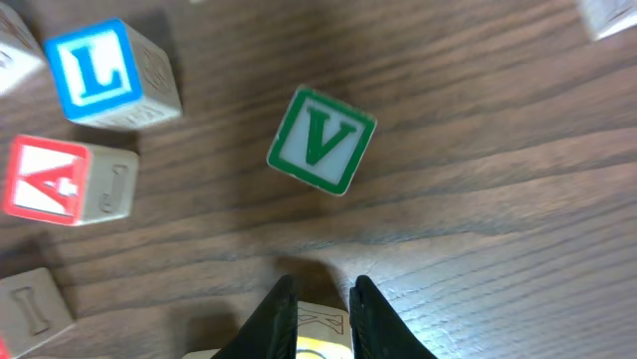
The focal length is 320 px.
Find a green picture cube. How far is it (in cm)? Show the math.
Pixel: (325, 130)
Opposite edges: (281, 123), (360, 159)
Size in pixels = sqrt((360 - 281)**2 + (159 - 123)**2) = 87 px
Real size ~ 3.0 cm
Depth = focal length * real size / size in pixels = 320 * 3.0 / 87 = 11.0 cm
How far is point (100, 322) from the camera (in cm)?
14.6
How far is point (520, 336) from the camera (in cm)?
13.8
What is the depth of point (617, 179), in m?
0.135
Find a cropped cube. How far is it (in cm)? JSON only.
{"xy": [36, 318], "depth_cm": 13.1}
